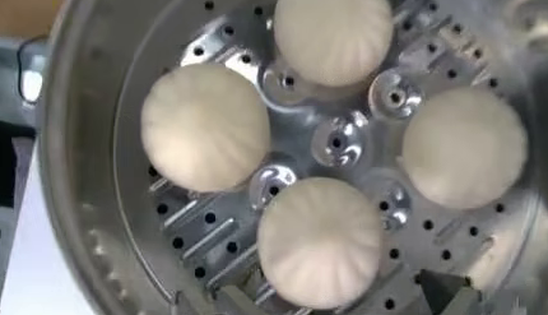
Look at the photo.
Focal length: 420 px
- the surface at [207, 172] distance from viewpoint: 245 mm.
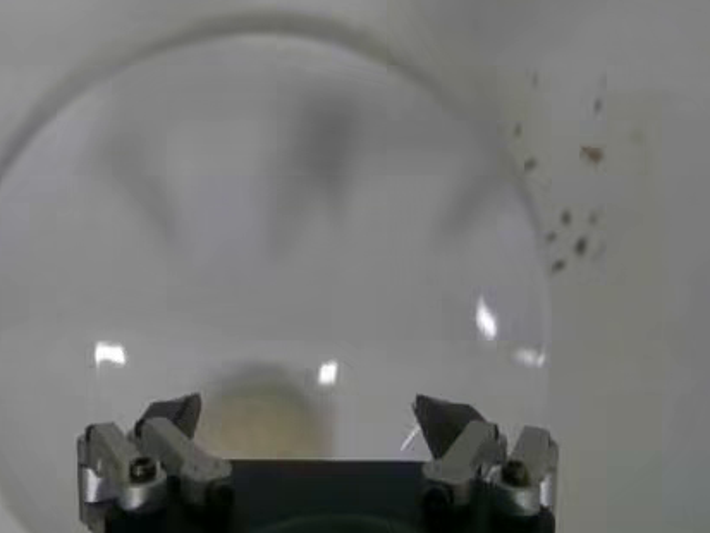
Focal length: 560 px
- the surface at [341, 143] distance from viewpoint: 313 mm.
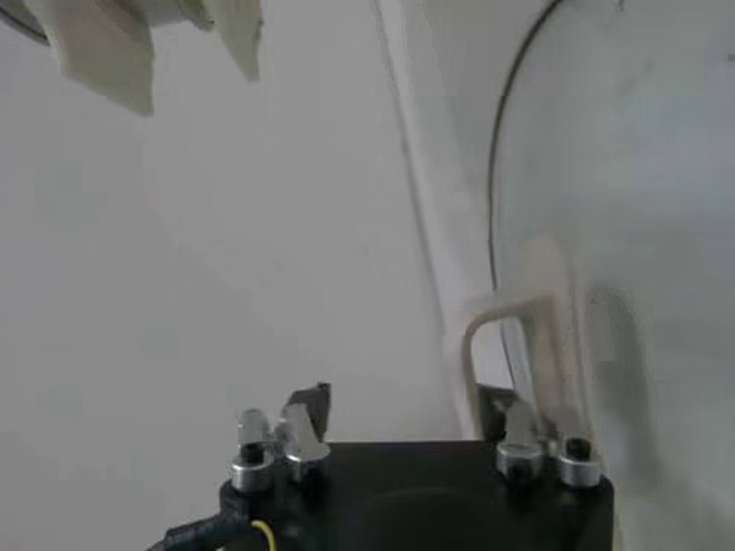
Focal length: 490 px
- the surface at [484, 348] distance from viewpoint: 396 mm.
